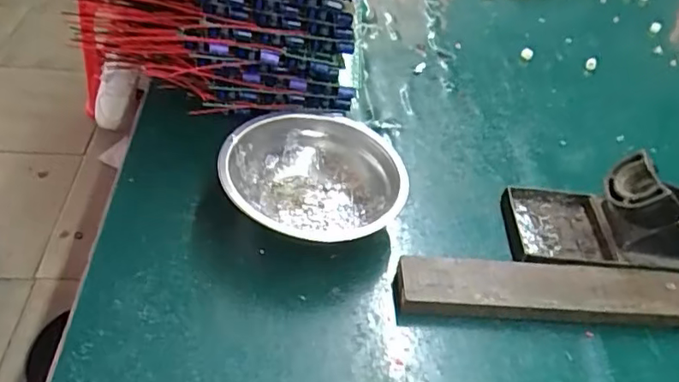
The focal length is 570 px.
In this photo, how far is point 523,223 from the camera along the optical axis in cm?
42.9

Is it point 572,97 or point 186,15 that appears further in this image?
point 572,97

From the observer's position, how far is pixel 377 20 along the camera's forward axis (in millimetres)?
632

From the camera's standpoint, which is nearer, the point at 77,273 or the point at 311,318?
the point at 311,318

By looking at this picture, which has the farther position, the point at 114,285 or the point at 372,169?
the point at 372,169

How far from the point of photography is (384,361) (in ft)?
1.110

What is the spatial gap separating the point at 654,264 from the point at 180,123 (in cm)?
36.4

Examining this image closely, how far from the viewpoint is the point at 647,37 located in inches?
26.14

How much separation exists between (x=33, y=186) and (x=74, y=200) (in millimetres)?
108

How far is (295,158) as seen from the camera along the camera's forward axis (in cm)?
44.1

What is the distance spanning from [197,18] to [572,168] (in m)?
0.325

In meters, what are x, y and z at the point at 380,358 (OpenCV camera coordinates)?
(0.024, 0.098, 0.340)

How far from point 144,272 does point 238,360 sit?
0.087 metres

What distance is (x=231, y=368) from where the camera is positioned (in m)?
0.325

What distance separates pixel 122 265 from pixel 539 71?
451 millimetres

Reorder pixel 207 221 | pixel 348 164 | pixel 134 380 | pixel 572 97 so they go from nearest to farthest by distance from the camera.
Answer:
pixel 134 380 < pixel 207 221 < pixel 348 164 < pixel 572 97

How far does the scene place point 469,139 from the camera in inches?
19.77

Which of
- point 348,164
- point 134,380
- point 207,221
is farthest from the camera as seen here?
point 348,164

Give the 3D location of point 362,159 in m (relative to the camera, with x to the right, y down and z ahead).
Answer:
(0.017, -0.024, 0.434)

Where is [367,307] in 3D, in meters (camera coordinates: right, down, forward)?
(0.018, 0.074, 0.363)

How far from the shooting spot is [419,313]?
0.364 meters

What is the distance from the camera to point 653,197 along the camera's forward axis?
37.1cm

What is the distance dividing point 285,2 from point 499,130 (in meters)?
0.224
